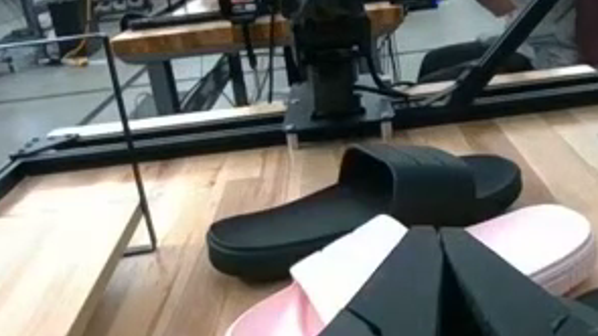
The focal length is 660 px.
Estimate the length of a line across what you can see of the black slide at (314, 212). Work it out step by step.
True size ≈ 25.9 cm
Edges: (208, 242), (502, 160)
Size in pixels = √((502 − 208)² + (242 − 160)²) = 305 px
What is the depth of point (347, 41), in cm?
74.3
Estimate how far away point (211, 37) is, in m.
1.790
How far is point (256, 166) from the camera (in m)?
0.716
